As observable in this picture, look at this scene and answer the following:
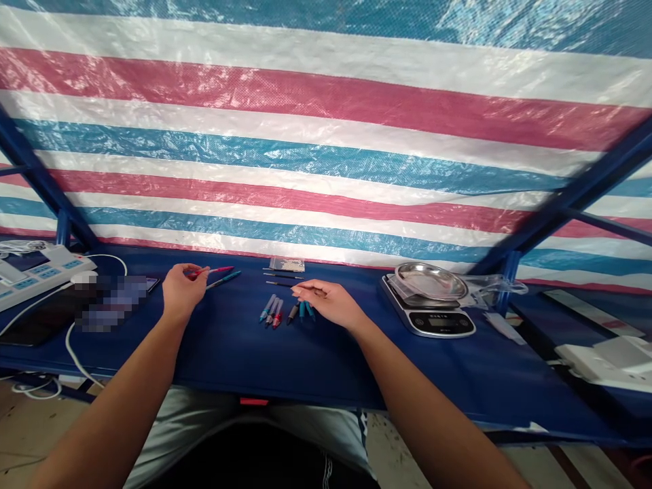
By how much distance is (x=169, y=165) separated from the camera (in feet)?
1.457

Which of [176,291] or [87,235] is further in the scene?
[87,235]

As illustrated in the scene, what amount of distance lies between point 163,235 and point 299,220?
16.56 inches

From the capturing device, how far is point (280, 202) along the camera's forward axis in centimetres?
54.5

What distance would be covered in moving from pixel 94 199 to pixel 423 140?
0.790 m

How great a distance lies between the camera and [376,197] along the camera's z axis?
1.677 feet

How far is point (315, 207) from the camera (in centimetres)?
56.2

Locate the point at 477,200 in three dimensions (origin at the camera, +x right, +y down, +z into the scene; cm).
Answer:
(32.9, -13.1, 55.0)

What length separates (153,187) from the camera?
18.43 inches

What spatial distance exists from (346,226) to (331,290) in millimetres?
275

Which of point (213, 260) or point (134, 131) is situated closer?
point (134, 131)

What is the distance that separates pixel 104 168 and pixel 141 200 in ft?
0.383

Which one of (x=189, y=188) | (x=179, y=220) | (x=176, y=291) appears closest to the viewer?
(x=176, y=291)

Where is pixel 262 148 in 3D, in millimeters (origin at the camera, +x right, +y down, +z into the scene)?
(-139, -280, 448)

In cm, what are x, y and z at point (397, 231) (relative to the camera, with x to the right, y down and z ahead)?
(18.4, -4.5, 61.5)

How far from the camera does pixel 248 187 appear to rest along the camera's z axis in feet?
1.668

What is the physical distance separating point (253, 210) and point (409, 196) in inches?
14.74

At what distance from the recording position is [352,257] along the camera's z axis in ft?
2.149

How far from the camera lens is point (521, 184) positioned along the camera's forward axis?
1.643ft

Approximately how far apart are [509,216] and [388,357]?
489 millimetres

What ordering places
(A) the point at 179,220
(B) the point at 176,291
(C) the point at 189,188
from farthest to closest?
(A) the point at 179,220, (C) the point at 189,188, (B) the point at 176,291

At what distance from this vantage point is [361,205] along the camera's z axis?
536mm

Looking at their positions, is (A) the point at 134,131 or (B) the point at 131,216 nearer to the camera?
(A) the point at 134,131
